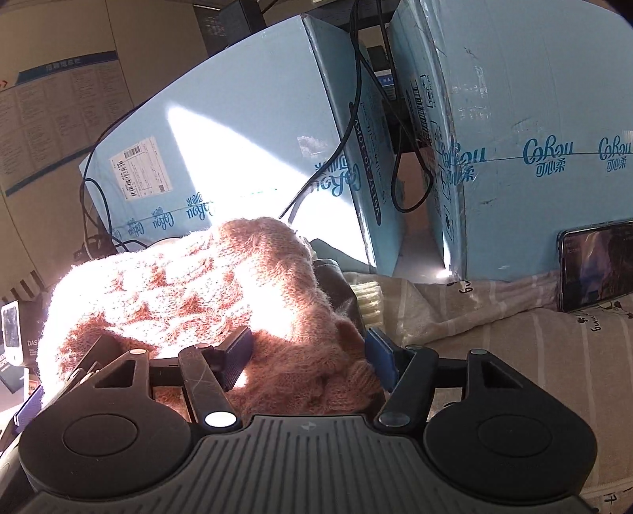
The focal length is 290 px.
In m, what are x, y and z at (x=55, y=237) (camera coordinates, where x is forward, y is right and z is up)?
(1.284, -1.492, 0.155)

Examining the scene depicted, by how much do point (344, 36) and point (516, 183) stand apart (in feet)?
0.615

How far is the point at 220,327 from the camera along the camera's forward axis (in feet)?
0.456

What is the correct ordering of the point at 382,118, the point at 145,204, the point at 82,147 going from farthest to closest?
the point at 82,147
the point at 145,204
the point at 382,118

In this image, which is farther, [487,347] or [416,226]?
[416,226]

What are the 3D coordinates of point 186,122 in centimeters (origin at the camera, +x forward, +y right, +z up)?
(25.7, -12.1, 14.3)

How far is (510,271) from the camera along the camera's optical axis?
21.2cm

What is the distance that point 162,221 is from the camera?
0.366 m

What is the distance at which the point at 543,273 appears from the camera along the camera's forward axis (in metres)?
0.203

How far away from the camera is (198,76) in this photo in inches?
8.74

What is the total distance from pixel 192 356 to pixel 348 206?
0.184 meters

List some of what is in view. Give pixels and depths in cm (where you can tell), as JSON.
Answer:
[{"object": "phone", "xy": [594, 268]}, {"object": "striped cloth", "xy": [533, 347], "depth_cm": 16.7}]

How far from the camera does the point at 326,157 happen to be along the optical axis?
0.732ft

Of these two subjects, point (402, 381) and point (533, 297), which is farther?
point (533, 297)

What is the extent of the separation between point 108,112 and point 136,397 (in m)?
2.306

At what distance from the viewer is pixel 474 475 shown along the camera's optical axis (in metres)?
0.036

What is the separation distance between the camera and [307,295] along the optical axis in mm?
136

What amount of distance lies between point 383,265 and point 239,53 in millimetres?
234
